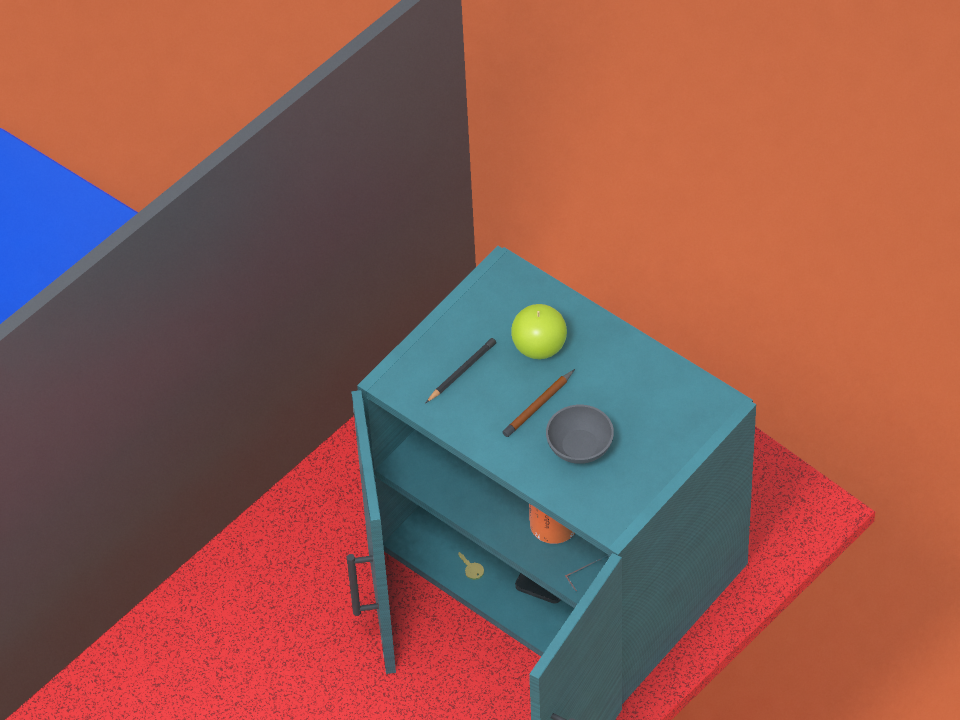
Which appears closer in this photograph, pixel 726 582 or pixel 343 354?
pixel 726 582

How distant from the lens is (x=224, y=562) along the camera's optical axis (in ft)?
16.308

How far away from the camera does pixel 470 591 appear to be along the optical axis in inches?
193.28

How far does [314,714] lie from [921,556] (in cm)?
134.3

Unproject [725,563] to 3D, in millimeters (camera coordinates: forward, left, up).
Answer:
(4860, -343, -284)

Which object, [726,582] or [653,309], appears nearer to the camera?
[726,582]

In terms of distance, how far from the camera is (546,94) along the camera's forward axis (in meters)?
6.363

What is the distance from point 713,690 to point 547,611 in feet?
2.602

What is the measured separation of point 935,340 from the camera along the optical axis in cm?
600.4

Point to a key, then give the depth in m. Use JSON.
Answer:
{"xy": [472, 569], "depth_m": 4.926}

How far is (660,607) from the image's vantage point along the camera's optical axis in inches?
186.32

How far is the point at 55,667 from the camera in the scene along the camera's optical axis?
5.120m

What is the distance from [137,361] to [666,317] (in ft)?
4.852

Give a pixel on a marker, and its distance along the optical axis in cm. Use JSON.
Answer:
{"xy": [536, 404], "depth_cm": 462.4}

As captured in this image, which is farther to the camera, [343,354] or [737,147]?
[737,147]

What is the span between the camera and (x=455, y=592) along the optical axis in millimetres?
4909

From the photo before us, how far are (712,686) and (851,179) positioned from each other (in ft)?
3.565

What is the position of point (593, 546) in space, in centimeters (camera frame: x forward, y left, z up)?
(472.4, -15.4, -25.3)

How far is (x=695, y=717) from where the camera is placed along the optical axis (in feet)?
18.295
